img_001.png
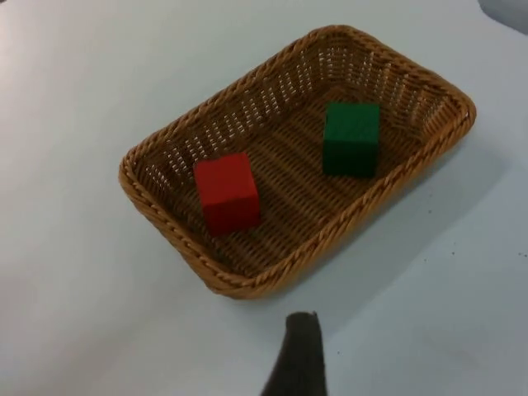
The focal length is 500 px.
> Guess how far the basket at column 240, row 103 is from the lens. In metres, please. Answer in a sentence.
Measured from the camera, the basket at column 240, row 103 is 0.501 m away.
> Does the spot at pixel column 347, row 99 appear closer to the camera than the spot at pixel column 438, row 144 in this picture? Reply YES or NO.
NO
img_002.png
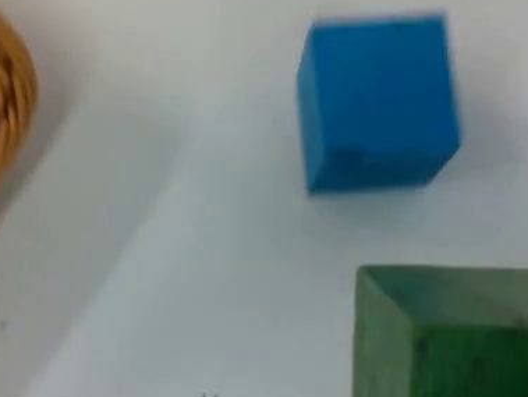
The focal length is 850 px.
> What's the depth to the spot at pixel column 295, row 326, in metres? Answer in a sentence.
The camera sees the spot at pixel column 295, row 326 at a depth of 0.331 m.
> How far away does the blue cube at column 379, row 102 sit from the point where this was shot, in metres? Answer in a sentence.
The blue cube at column 379, row 102 is at a depth of 0.306 m.
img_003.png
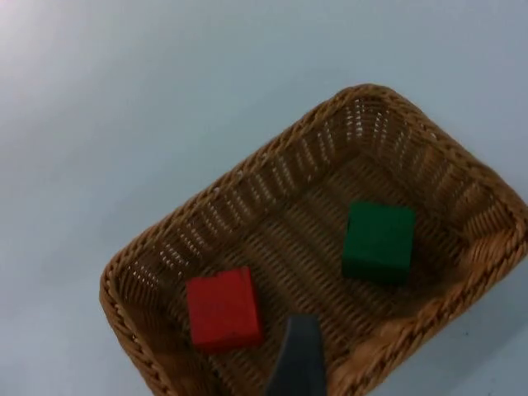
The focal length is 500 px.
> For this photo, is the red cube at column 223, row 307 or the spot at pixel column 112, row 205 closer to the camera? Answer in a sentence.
Comparing the red cube at column 223, row 307 with the spot at pixel column 112, row 205, the nearer to the camera is the red cube at column 223, row 307.
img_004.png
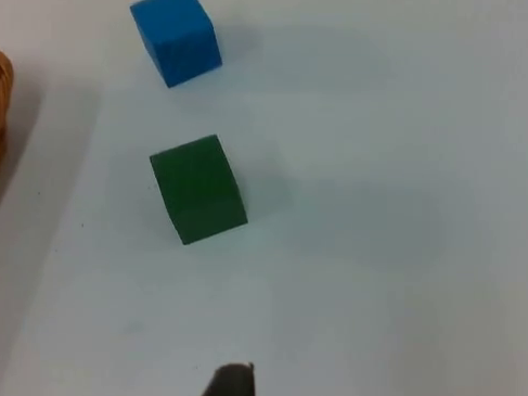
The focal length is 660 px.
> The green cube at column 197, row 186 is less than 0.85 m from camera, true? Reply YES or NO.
YES
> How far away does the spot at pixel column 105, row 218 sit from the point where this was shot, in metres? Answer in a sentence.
The spot at pixel column 105, row 218 appears at a camera distance of 0.486 m.
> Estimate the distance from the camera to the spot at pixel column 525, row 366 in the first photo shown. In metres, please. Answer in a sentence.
From the lens, the spot at pixel column 525, row 366 in the first photo shown is about 0.384 m away.
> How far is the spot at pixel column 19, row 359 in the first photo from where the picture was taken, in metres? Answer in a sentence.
From the lens, the spot at pixel column 19, row 359 in the first photo is about 0.422 m away.
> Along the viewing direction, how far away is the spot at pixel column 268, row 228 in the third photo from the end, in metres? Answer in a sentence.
The range from the camera to the spot at pixel column 268, row 228 in the third photo from the end is 0.341 m.
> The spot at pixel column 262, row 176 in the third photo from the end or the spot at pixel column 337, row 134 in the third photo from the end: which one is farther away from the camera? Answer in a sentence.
Between the spot at pixel column 337, row 134 in the third photo from the end and the spot at pixel column 262, row 176 in the third photo from the end, the one that lies farther from the camera is the spot at pixel column 262, row 176 in the third photo from the end.
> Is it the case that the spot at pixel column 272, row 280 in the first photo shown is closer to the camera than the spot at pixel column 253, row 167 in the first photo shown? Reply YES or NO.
YES
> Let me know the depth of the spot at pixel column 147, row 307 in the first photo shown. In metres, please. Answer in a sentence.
The depth at the spot at pixel column 147, row 307 in the first photo shown is 0.438 m.
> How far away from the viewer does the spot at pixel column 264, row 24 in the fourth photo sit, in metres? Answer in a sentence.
The image puts the spot at pixel column 264, row 24 in the fourth photo at a depth of 0.564 m.
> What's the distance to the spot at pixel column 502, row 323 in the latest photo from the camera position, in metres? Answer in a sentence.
Relative to the camera, the spot at pixel column 502, row 323 in the latest photo sits at a depth of 0.417 m.
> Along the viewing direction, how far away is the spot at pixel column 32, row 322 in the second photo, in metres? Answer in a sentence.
The depth at the spot at pixel column 32, row 322 in the second photo is 0.324 m.
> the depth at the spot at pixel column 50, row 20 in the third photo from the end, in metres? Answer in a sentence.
The camera sees the spot at pixel column 50, row 20 in the third photo from the end at a depth of 0.359 m.
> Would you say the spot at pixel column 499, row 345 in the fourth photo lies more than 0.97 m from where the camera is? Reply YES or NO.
NO
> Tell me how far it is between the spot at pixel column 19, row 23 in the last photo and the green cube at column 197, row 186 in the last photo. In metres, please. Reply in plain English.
Straight-line distance, the spot at pixel column 19, row 23 in the last photo to the green cube at column 197, row 186 in the last photo: 0.271 m.
